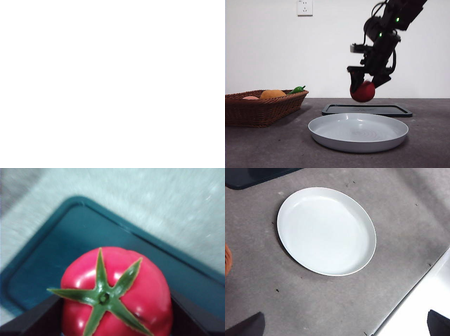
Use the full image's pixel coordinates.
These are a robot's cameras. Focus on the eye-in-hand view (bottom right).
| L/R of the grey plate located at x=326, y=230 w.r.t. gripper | left |
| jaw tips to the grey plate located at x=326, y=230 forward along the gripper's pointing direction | 12.1 inches |
